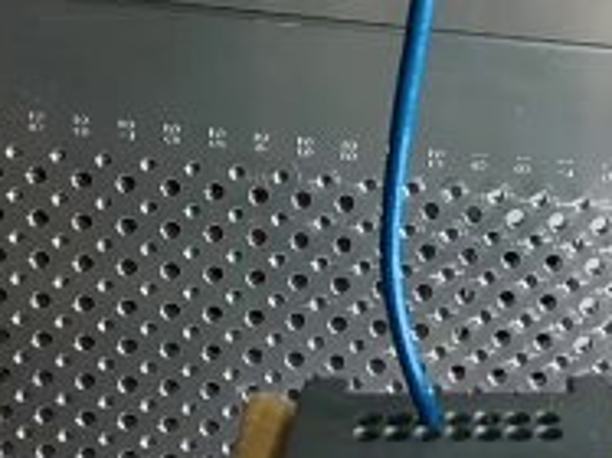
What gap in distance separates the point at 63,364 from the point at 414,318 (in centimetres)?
17.2

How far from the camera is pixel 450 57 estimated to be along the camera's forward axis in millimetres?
437

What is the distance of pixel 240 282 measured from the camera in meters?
0.476

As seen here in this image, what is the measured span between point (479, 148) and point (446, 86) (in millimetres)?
32

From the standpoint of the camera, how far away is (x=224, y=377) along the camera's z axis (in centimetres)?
48.9

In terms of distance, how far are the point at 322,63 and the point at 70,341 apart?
18.2 cm

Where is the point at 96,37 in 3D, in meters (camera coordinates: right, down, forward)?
(-0.090, -0.083, 0.455)

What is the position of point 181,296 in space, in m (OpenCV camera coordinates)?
(-0.058, 0.032, 0.481)

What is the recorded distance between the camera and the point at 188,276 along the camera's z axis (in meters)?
0.478

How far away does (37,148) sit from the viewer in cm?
47.1

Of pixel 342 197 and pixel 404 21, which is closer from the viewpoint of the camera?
pixel 404 21

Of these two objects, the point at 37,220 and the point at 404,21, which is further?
the point at 37,220

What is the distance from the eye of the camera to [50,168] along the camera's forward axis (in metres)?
0.473

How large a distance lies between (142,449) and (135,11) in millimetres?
212

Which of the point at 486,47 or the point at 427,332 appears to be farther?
the point at 427,332

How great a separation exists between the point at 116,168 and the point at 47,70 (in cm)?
5.1

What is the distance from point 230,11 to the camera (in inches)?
17.59

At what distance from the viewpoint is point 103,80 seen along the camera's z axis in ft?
1.507

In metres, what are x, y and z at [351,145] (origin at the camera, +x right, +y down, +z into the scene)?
(0.021, -0.038, 0.453)

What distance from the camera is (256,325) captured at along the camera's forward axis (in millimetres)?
481

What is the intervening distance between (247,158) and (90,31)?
85mm
